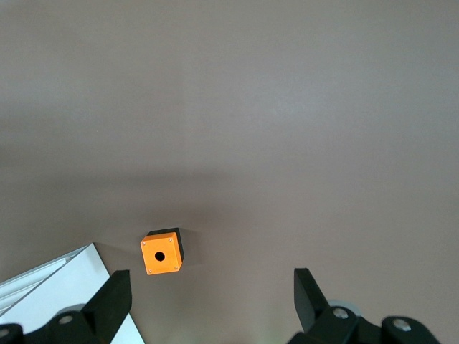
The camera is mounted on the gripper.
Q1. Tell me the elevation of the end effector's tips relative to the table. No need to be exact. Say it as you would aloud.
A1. Four hundred sixty-five millimetres.

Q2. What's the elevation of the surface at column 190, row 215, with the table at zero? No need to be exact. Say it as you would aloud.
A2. Zero millimetres.

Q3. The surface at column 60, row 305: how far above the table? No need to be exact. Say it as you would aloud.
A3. One hundred seventy-nine millimetres.

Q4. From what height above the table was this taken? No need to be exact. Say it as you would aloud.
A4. Six hundred seventeen millimetres.

